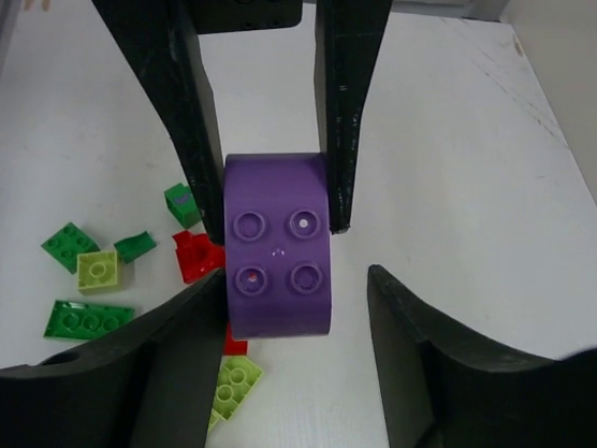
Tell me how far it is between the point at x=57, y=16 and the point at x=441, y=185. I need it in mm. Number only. 503
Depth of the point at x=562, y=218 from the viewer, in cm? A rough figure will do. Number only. 50
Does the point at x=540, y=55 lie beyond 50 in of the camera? No
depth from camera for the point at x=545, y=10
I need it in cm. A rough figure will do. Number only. 59
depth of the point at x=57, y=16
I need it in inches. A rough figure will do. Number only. 20
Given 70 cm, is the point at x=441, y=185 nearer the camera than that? Yes
